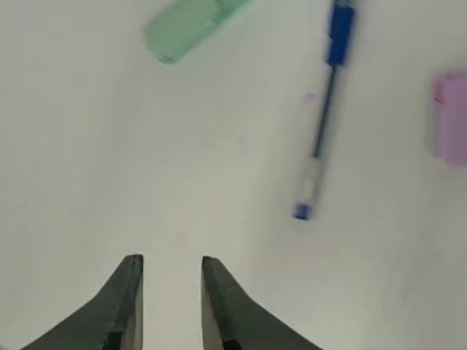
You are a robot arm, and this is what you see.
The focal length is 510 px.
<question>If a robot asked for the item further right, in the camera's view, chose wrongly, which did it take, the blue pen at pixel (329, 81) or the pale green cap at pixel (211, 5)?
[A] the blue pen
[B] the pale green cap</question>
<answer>B</answer>
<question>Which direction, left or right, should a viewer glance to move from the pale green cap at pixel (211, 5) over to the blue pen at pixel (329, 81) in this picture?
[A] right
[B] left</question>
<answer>A</answer>
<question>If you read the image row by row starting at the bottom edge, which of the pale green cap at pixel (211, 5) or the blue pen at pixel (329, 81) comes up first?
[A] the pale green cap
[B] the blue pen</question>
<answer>B</answer>
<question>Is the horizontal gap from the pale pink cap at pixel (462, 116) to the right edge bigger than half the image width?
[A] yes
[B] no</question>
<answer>B</answer>
